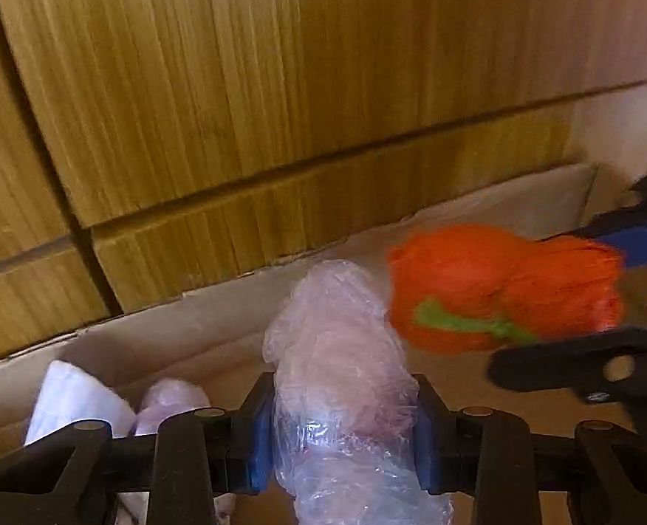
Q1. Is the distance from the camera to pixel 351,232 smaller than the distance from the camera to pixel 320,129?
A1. No.

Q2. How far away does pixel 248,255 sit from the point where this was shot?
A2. 22.4 cm.

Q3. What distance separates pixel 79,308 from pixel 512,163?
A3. 20.1 cm.

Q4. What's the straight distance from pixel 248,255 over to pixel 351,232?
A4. 4.5 cm.

